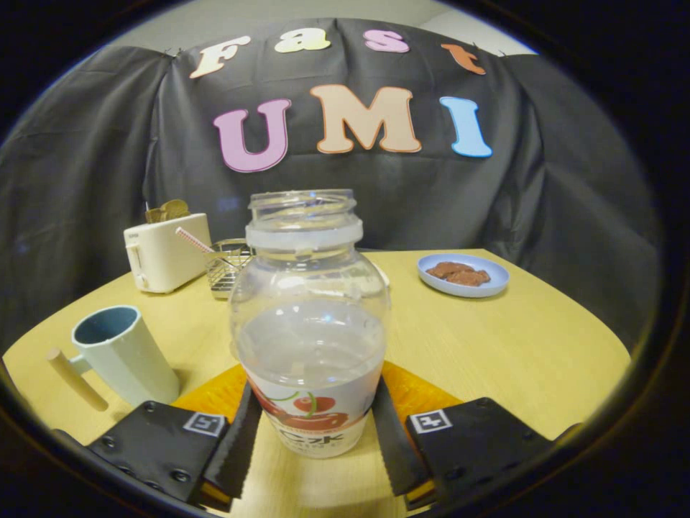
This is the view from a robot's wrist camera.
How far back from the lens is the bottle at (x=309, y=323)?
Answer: 3.0 in or so.
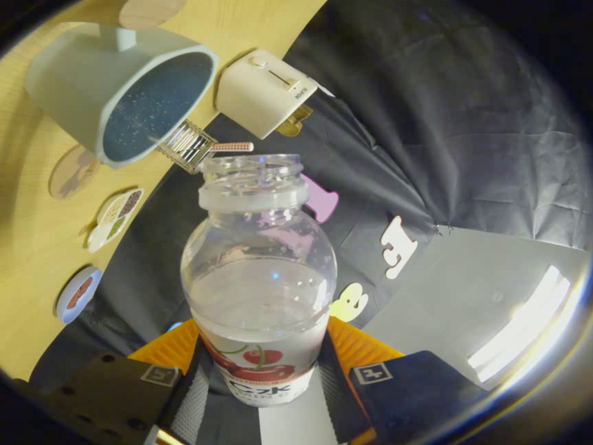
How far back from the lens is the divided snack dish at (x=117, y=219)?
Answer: 11.9 in or so.
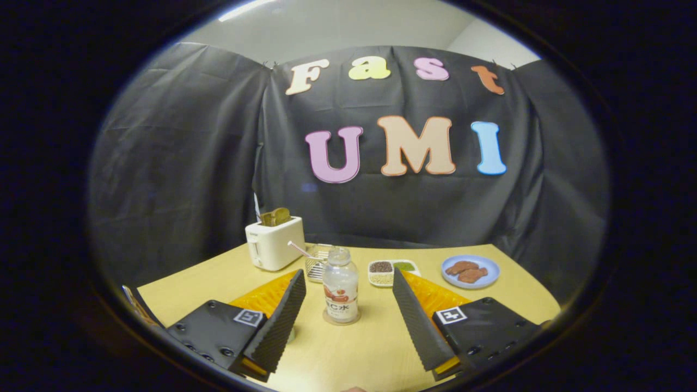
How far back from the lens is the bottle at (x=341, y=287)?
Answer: 9.5 in or so.
